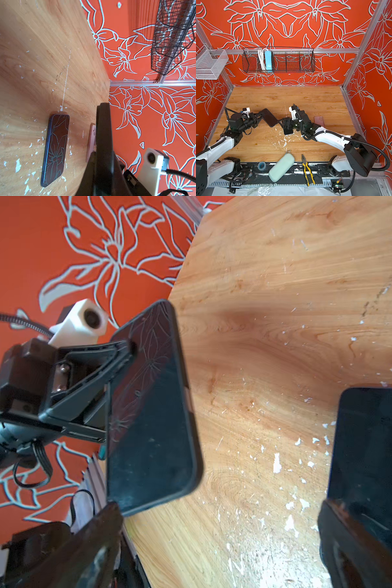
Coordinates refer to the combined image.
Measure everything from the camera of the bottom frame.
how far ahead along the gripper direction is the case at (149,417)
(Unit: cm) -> ~6.5 cm
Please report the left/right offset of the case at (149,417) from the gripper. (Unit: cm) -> 4.8 cm left
